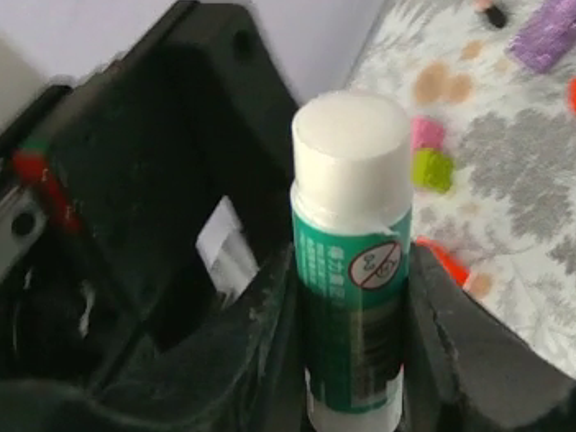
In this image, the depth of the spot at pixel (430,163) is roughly 0.604 meters.
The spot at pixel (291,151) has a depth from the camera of 0.168 meters.
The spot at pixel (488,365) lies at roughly 0.081 meters from the camera.
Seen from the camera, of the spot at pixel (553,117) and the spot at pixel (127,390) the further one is the spot at pixel (553,117).
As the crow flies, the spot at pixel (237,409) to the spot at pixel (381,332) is 0.052 meters.
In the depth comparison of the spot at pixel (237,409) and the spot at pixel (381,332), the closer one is the spot at pixel (237,409).
